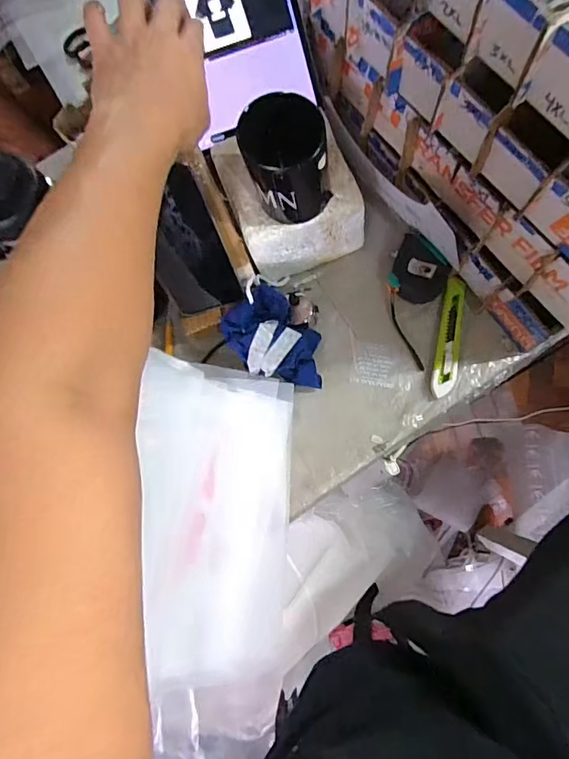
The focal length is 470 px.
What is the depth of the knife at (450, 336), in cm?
60.3
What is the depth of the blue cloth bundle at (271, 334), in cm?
57.0
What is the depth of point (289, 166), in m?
0.441
